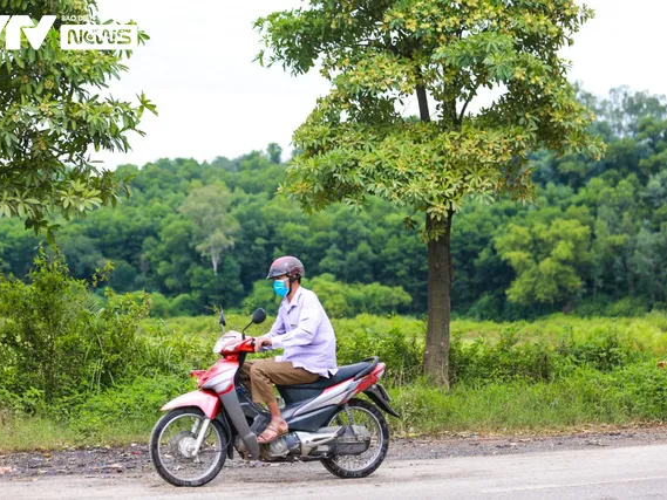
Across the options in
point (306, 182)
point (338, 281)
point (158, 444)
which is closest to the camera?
point (158, 444)

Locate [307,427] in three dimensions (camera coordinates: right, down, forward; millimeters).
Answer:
(-234, 1619, 9298)

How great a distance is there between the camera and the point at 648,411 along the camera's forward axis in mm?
14451

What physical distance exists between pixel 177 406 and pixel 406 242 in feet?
180

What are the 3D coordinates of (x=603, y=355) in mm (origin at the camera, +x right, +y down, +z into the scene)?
(4504, 1762, 17076)

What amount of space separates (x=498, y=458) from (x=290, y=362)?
10.0 feet

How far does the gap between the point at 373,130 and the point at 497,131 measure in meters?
1.89

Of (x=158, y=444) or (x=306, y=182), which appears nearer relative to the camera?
(x=158, y=444)

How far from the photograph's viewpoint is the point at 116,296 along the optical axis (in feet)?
48.5

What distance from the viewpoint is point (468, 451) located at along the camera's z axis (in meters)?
11.6

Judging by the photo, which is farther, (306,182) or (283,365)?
(306,182)

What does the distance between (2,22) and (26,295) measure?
3900mm

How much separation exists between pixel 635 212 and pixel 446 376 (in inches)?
1916

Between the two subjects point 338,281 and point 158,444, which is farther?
point 338,281

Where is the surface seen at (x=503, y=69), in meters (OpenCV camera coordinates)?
(2.35, -2.49, 14.11)

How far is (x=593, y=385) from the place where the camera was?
1491 centimetres

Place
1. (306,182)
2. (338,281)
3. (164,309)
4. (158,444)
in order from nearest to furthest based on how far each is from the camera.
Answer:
(158,444) < (306,182) < (164,309) < (338,281)

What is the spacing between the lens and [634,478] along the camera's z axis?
932cm

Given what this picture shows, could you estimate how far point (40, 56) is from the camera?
11271mm

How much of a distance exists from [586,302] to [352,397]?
55.9m

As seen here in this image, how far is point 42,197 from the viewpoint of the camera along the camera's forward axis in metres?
11.8

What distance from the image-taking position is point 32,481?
9.28m

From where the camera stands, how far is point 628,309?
57715 millimetres
